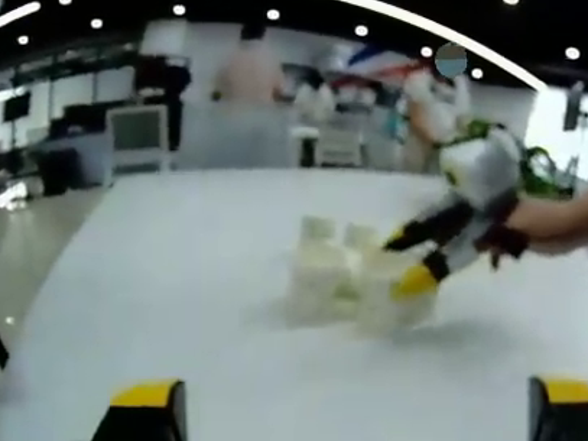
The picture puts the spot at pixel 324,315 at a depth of 14.3 inches.
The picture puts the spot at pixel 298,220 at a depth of 27.2 inches.
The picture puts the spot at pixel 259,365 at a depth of 11.5 inches.
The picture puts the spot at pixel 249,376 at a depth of 10.8 inches.
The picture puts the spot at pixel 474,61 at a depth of 200.7 inches.
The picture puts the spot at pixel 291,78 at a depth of 189.0 inches.
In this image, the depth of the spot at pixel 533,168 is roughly 25.0 inches.
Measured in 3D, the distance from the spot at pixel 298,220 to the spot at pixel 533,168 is 25.3 inches.
